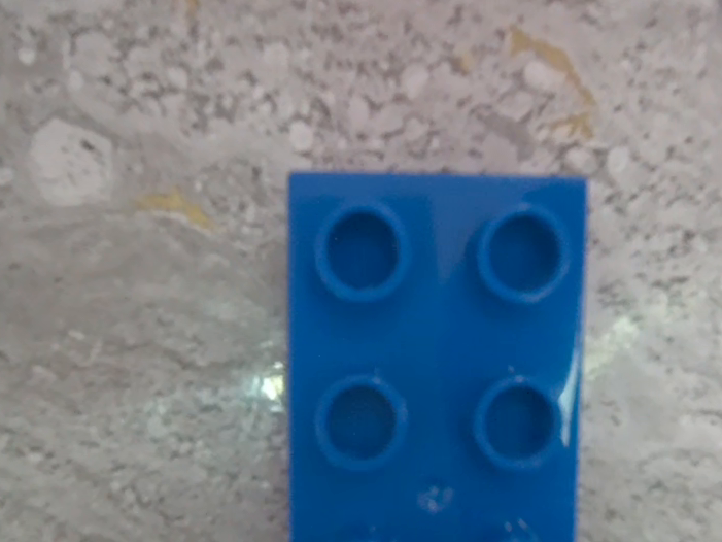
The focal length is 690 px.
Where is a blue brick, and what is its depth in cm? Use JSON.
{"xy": [438, 268], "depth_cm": 7.1}
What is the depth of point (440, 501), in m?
0.073
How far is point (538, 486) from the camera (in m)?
0.073
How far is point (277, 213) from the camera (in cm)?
9.0
